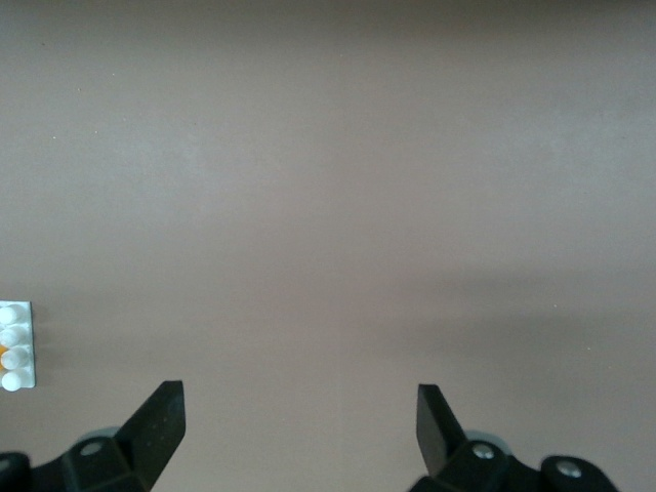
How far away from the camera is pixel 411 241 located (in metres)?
0.541

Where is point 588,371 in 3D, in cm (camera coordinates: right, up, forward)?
(36.3, -17.4, 55.2)

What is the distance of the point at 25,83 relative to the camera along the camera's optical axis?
21.05 inches

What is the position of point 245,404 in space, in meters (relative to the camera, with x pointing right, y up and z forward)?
(-0.123, -0.226, 0.570)

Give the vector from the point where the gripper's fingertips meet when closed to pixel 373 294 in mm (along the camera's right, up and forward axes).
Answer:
(70, -5, 385)

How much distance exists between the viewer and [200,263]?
1.811 feet

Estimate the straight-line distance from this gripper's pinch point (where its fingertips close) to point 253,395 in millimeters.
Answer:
444

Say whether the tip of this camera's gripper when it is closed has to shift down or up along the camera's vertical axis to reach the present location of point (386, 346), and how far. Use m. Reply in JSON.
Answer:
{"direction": "down", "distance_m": 0.080}

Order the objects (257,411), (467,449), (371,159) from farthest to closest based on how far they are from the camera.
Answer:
(257,411)
(371,159)
(467,449)

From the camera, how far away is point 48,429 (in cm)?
58.2

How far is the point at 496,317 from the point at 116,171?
0.562m

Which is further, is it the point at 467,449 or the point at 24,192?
the point at 24,192

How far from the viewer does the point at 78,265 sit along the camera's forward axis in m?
0.557

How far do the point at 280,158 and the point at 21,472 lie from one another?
0.469 meters

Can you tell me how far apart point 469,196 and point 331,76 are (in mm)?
244

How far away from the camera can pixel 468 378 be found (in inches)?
21.94

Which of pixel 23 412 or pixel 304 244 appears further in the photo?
pixel 23 412

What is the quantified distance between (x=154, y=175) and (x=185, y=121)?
0.085 m

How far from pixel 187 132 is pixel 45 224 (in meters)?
0.242

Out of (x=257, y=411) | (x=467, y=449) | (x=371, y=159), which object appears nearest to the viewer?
(x=467, y=449)

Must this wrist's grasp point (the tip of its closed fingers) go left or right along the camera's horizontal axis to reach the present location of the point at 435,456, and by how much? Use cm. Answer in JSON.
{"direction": "right", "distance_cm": 4.3}

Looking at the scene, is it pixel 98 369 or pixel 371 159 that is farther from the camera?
pixel 98 369

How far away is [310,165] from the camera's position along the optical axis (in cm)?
53.4

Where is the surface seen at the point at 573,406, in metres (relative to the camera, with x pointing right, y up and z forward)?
(0.344, -0.225, 0.557)

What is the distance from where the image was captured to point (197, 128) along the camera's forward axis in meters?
0.534

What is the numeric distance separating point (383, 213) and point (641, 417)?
465mm

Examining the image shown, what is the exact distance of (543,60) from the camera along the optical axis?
51.4cm
